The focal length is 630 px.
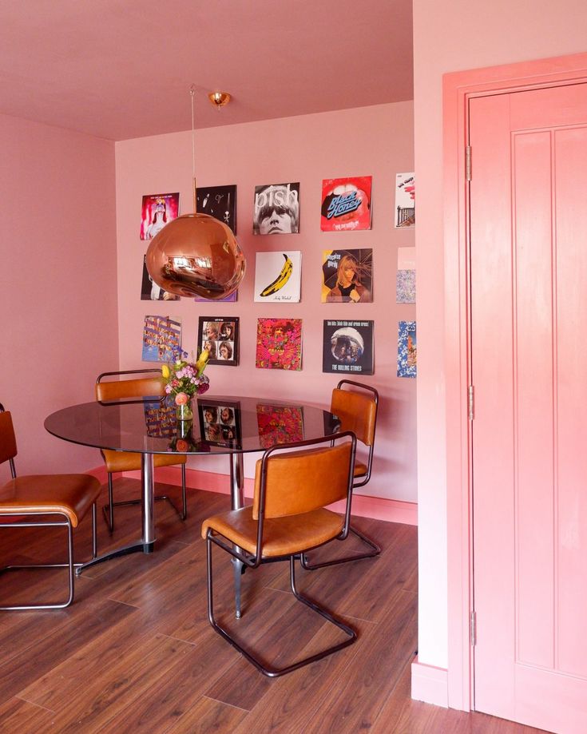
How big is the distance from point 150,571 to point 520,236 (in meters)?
2.44

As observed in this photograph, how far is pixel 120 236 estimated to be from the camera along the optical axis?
15.9 feet

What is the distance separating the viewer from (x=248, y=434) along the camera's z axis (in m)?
2.90

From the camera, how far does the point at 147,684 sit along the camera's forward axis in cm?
234

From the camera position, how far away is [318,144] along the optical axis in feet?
13.3

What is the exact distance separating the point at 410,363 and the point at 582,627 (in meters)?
2.03

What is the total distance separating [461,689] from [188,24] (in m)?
2.79

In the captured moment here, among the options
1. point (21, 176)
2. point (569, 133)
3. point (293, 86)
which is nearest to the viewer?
point (569, 133)

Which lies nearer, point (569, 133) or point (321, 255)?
point (569, 133)

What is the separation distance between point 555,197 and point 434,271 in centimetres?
43

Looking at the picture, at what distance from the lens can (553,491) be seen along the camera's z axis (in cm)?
205

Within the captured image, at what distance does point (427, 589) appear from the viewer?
226cm

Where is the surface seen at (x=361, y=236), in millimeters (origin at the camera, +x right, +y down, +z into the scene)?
(425, -821, 3959)

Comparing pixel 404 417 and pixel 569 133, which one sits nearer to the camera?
pixel 569 133

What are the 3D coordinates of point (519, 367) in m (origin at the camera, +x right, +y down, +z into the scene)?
(0.74, 0.00, 2.06)

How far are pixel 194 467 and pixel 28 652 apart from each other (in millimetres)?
2202

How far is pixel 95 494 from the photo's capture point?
3.20 m

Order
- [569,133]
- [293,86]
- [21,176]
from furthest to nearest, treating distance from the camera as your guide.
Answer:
[21,176]
[293,86]
[569,133]

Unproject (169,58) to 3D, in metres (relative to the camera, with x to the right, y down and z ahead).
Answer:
(-0.59, -1.47, 3.01)

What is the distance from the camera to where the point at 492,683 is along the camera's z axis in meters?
2.18

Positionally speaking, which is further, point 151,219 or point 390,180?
point 151,219

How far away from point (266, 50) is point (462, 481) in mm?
2119

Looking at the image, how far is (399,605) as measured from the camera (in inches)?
115
